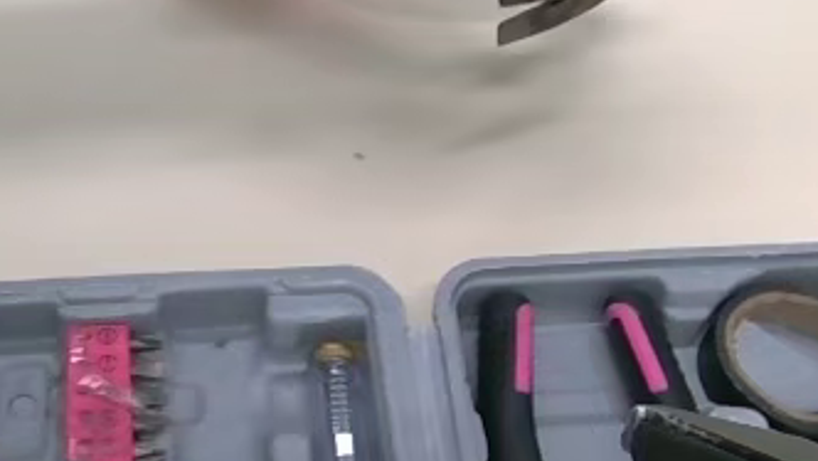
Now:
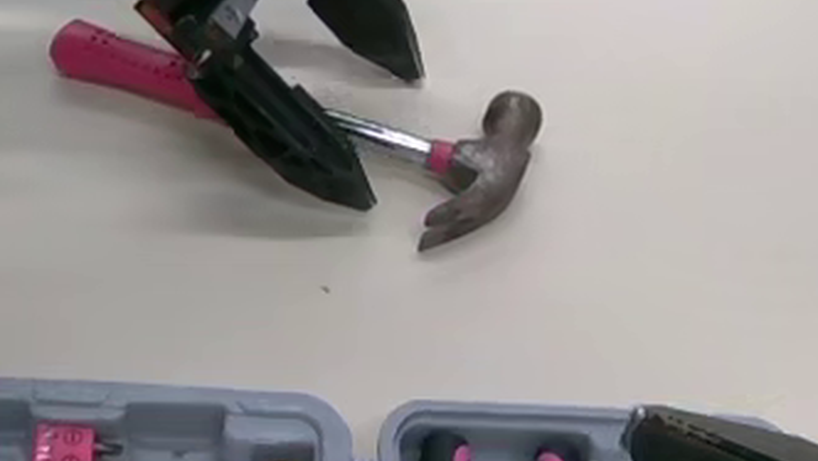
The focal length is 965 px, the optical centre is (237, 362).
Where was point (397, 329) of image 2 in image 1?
[440, 190]
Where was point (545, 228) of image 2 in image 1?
[590, 66]
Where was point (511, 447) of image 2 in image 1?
[577, 300]
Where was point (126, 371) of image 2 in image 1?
[156, 263]
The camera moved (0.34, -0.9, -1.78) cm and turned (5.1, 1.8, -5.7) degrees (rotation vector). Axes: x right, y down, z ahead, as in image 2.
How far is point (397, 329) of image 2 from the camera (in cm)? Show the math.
In image 1: (440, 190)
Lens distortion: small
Corrected for the turn = (440, 190) rotated by (-5.1, -1.8, 5.7) degrees = (418, 297)
Shift in y = 297 − 329 = -32 px
Pixels from centre = 297 − 362 = -65 px
Depth = (focal length × move down − pixels from centre × move ahead) ÷ shift = (965 × (-0.9) − (-65) × (-1.78)) ÷ (-32) = (-868.5 − 115.7) ÷ (-32) = -984.2 ÷ (-32) = 30.8 cm
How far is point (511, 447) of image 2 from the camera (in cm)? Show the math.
In image 1: (577, 300)
Lens distortion: small
Corrected for the turn = (577, 300) rotated by (-5.1, -1.8, 5.7) degrees = (543, 418)
Shift in x = 543 − 511 = 32 px
Pixels from centre = 543 − 237 = 306 px
Depth = (focal length × move right − pixels from centre × move ahead) ÷ shift = (965 × 0.34 − 306 × (-1.78)) ÷ 32 = (328.1 − (-544.68)) ÷ 32 = 872.78 ÷ 32 = 27.3 cm
